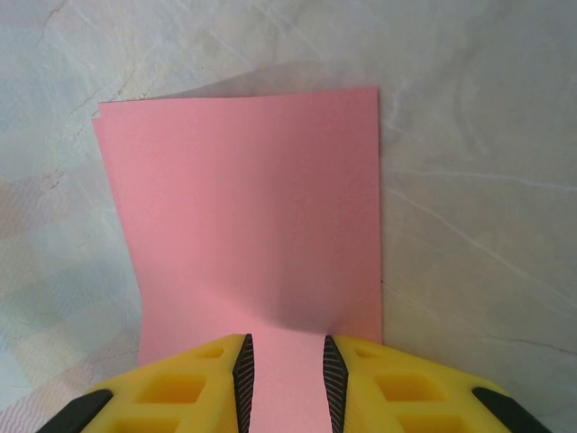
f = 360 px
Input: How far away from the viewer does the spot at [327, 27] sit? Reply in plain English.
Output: Roughly 6.6 cm.
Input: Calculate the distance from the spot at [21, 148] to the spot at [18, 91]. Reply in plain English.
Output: Just about 2.7 cm.
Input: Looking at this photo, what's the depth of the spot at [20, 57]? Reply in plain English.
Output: It's 12.8 cm away.
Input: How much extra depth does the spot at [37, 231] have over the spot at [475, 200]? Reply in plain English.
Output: It's 11.2 cm farther away.
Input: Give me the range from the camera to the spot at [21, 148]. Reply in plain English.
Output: Looks like 15.3 cm.
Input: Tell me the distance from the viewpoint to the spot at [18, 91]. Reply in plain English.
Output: 13.7 cm, roughly.
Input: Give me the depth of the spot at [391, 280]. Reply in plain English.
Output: I'd say 7.6 cm.
